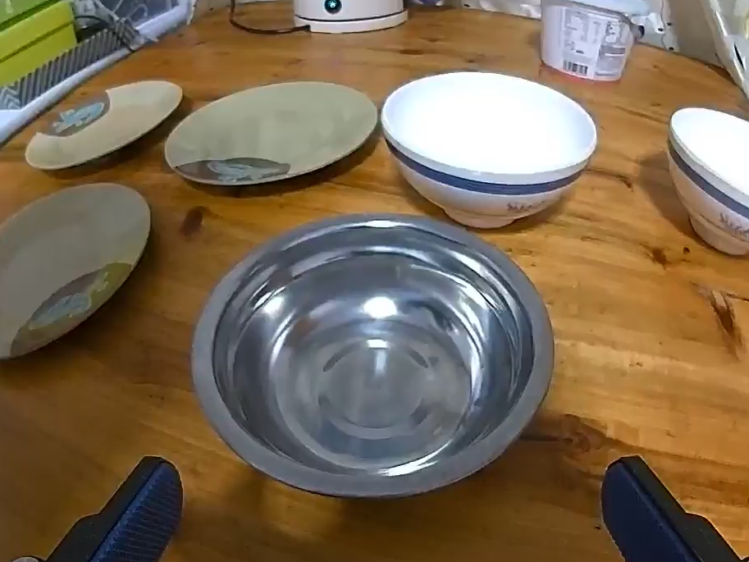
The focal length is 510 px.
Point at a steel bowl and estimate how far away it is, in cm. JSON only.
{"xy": [373, 354], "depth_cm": 21.5}
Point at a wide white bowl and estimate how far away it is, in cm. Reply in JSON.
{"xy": [488, 144], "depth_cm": 27.5}
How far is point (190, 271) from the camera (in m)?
0.26
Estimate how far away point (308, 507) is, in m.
0.17
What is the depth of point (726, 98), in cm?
45.1
